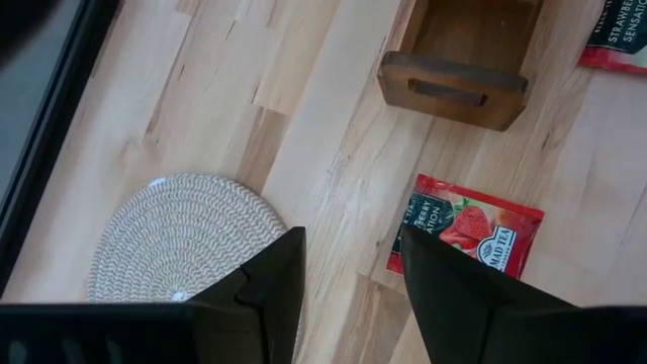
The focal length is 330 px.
How should I move, left or right, to get my gripper in line with the red sachet at pixel [465, 226]?
a: right b: left
a
Given the gripper's current pointing direction, how far ahead of the fingertips is the red sachet at pixel [465, 226]?
a: 2.0 inches b: 3.3 inches
b
